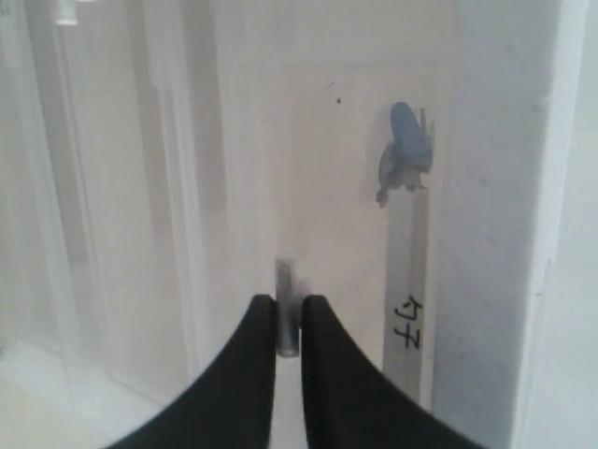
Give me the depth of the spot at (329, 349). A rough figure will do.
9 cm

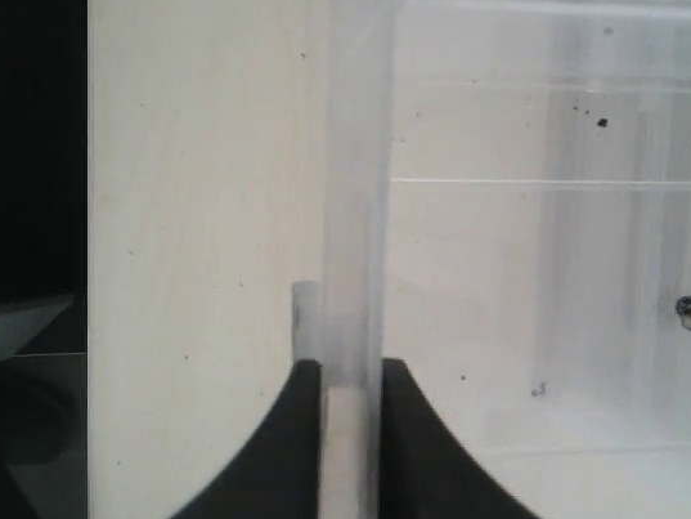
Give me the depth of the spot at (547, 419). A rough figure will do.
33 cm

